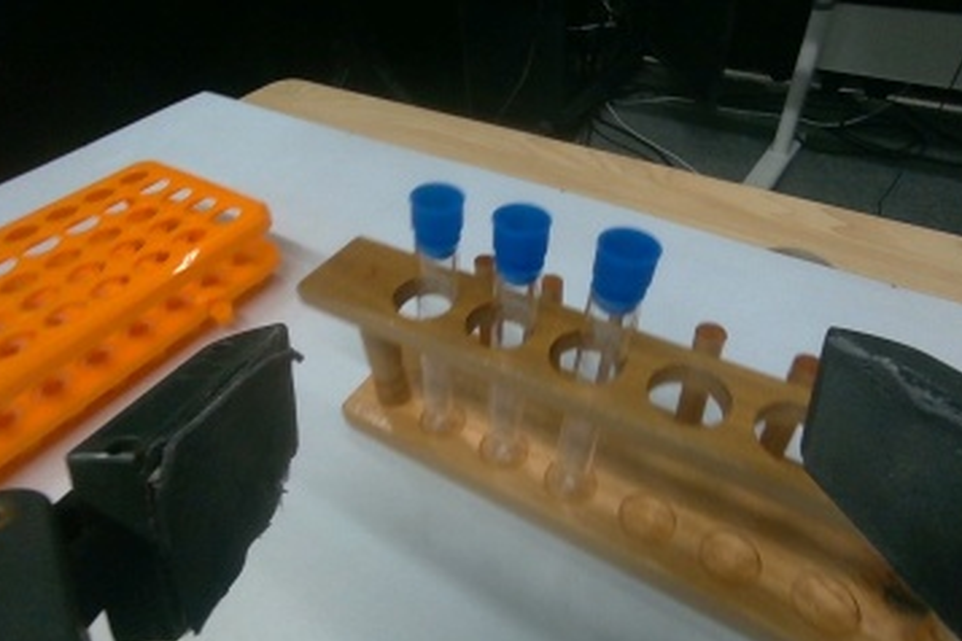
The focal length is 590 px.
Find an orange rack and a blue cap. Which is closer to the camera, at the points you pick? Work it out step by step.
Orange rack: at (63, 300), depth ≈ 27.1 cm
Blue cap: at (521, 219), depth ≈ 15.9 cm
Depths: 15.9 < 27.1
Answer: blue cap
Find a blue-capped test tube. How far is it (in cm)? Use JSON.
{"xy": [626, 257], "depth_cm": 14.5}
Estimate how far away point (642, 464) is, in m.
0.226
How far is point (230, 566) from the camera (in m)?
0.072
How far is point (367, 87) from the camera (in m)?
1.546
